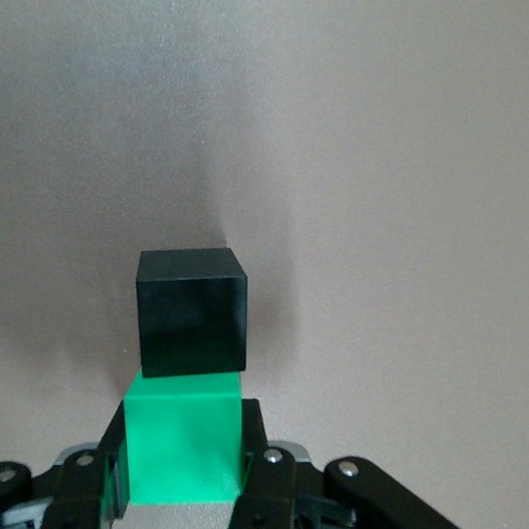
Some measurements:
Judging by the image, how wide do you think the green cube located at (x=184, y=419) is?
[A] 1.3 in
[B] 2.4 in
A
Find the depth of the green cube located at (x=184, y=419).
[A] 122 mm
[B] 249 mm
A
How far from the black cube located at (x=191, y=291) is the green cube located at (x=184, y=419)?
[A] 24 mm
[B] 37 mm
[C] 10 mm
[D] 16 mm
B
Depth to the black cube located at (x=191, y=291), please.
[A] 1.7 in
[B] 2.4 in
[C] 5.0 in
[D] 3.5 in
C
